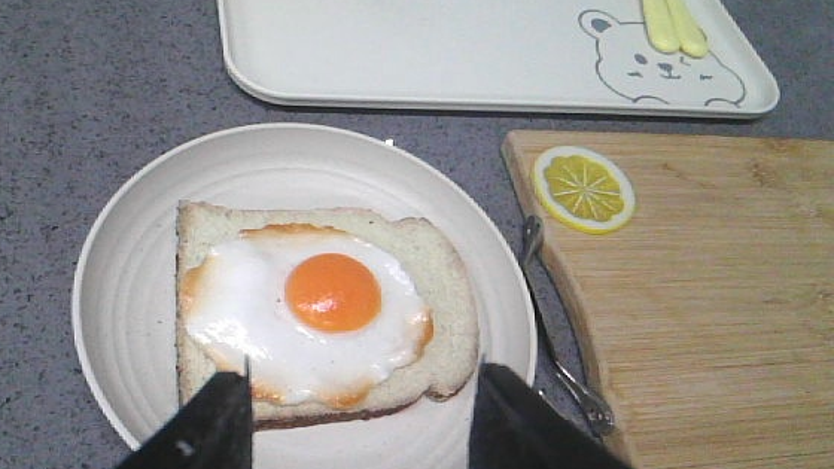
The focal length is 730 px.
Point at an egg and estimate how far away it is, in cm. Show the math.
Position in the image: (322, 310)
Edge pixels: (242, 233), (367, 392)
Size in the image = √((367 − 242)² + (392 − 233)²) = 202 px
Physical size ≈ 8.9 cm
Distance from the camera = focal length × physical size / size in the image = 730 × 8.9 / 202 = 32.2 cm
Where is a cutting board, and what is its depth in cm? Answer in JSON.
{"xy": [700, 305], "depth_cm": 37.5}
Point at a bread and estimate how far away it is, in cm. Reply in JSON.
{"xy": [438, 374], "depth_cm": 31.8}
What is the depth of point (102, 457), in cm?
28.4
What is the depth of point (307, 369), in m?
0.30
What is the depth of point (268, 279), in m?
0.31
